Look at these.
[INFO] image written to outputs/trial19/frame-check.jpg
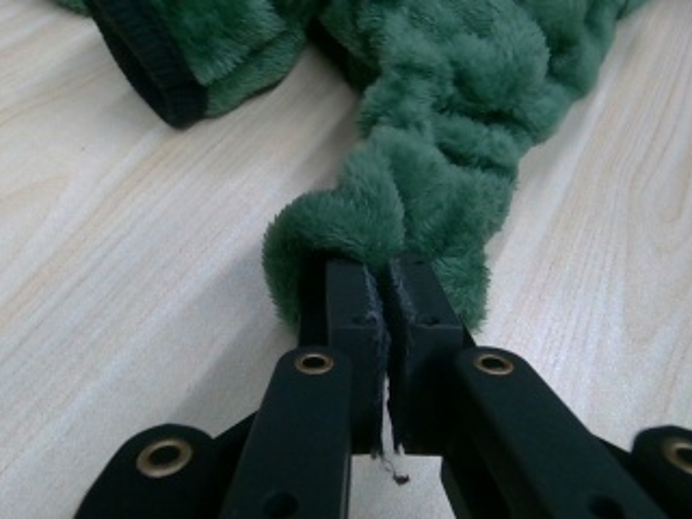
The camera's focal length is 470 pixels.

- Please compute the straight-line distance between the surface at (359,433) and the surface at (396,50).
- Between the surface at (359,433) and the surface at (396,50), the distance is 92 mm.
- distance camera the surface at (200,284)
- Looking through the camera, the surface at (200,284) is about 128 mm away.
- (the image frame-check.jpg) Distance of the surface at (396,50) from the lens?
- From where the picture was taken, the surface at (396,50) is about 118 mm away.
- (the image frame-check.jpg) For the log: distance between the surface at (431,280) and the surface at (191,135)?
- The 3D distance between the surface at (431,280) and the surface at (191,135) comes to 103 mm.
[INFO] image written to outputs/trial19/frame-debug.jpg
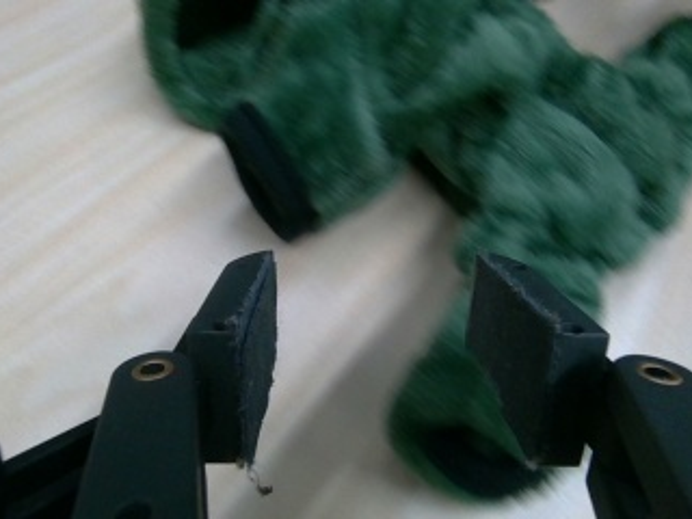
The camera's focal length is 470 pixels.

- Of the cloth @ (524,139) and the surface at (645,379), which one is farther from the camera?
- Of the surface at (645,379) and the cloth @ (524,139), the more remote from the camera is the cloth @ (524,139).
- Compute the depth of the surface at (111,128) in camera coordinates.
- The surface at (111,128) is at a depth of 188 mm.
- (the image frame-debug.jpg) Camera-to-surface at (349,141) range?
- The camera sees the surface at (349,141) at a depth of 153 mm.
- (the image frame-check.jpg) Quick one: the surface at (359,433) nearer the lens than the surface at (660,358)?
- yes
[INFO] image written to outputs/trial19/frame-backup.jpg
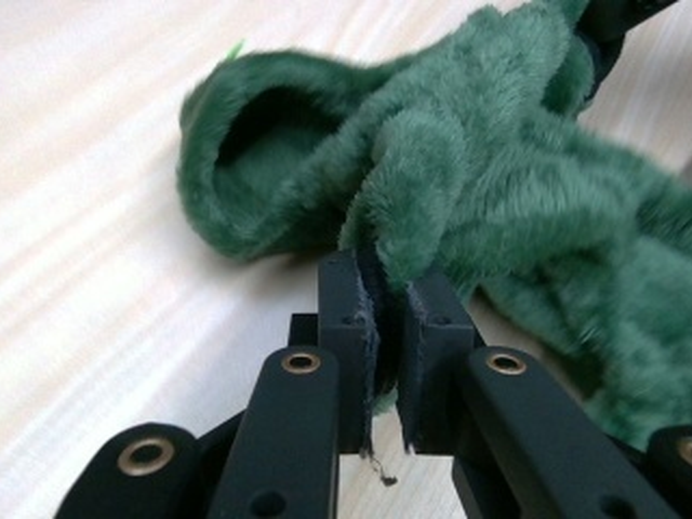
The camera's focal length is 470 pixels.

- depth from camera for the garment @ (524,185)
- The distance from the camera to the garment @ (524,185) comes out to 133 mm.
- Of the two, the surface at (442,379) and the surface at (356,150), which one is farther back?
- Of the two, the surface at (442,379) and the surface at (356,150), the farther is the surface at (356,150).
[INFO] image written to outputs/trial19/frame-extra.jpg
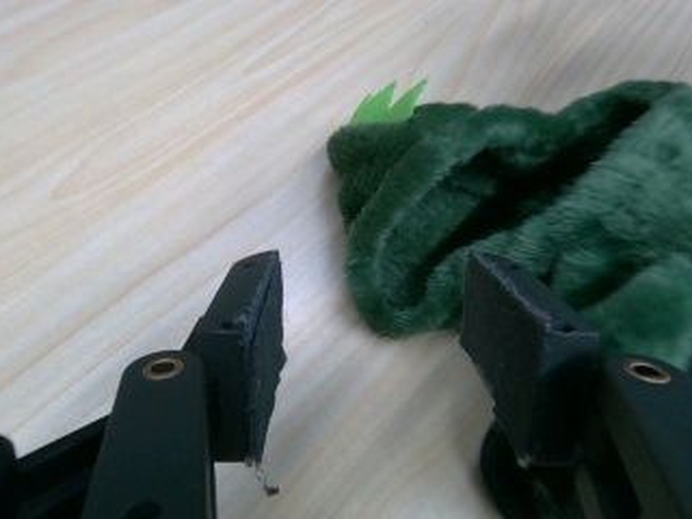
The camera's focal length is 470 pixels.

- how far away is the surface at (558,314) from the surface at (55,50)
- The surface at (55,50) and the surface at (558,314) sit about 240 mm from each other.
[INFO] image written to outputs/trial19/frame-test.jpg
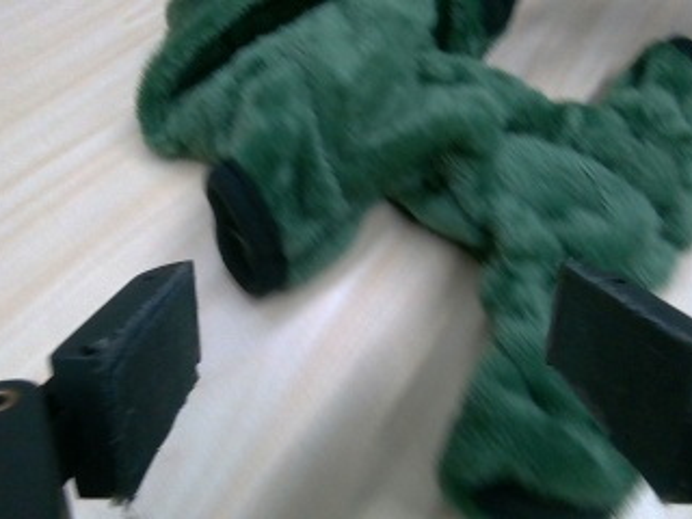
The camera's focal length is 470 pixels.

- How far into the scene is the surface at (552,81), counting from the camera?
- Seen from the camera, the surface at (552,81) lies at a depth of 251 mm.
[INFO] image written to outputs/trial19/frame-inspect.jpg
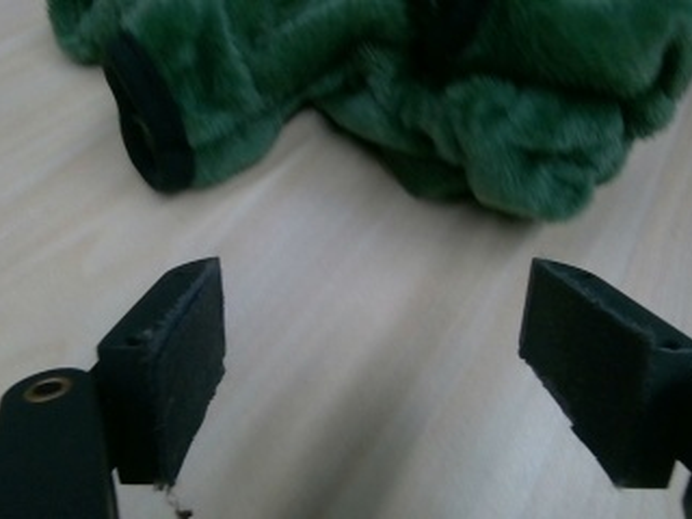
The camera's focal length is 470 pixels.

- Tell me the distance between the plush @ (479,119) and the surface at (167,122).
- The direct distance between the plush @ (479,119) and the surface at (167,122) works out to 93 mm.
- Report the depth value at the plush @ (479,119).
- Measured from the camera, the plush @ (479,119) is 138 mm away.
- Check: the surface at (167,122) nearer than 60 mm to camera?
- no
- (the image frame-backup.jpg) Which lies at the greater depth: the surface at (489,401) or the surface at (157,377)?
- Between the surface at (489,401) and the surface at (157,377), the one lying at greater depth is the surface at (157,377).
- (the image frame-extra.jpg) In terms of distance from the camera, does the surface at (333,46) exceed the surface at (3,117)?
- yes
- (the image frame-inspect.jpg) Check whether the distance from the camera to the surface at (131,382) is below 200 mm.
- yes
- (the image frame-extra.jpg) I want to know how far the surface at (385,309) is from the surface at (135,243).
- The straight-line distance between the surface at (385,309) and the surface at (135,243) is 93 mm.
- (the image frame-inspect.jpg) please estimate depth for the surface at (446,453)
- Seen from the camera, the surface at (446,453) lies at a depth of 130 mm.
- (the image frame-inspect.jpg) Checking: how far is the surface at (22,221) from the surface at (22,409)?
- The distance of the surface at (22,221) from the surface at (22,409) is about 119 mm.
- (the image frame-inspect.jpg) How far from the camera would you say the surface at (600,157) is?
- The range from the camera to the surface at (600,157) is 140 mm.
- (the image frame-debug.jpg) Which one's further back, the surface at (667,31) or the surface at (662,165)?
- Comparing the surface at (662,165) and the surface at (667,31), the more distant object is the surface at (667,31).
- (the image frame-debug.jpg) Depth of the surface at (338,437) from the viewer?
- The image puts the surface at (338,437) at a depth of 139 mm.
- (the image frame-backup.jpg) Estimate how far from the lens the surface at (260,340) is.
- The surface at (260,340) has a depth from the camera of 165 mm.
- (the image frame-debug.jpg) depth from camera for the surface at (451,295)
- The distance from the camera to the surface at (451,295) comes out to 167 mm.
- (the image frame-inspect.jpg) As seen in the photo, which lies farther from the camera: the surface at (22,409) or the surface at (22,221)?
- Seen from the camera, of the surface at (22,409) and the surface at (22,221) the further one is the surface at (22,221).
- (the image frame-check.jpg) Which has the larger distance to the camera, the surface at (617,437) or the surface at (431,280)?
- Given the surface at (617,437) and the surface at (431,280), the farther one from the lens is the surface at (617,437).
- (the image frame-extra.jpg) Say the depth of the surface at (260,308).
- The range from the camera to the surface at (260,308) is 82 mm.
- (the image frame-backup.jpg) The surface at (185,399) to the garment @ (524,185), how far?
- Taking depth into account, the surface at (185,399) and the garment @ (524,185) are 125 mm apart.
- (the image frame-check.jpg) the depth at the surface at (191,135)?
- As far as I can tell, the surface at (191,135) is 150 mm from the camera.
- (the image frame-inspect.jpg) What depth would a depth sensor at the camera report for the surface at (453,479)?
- The surface at (453,479) sits 127 mm from the camera.
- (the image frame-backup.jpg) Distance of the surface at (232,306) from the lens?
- The surface at (232,306) appears at a camera distance of 172 mm.
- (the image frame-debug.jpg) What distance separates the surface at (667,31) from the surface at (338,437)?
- The surface at (667,31) and the surface at (338,437) are 231 mm apart.
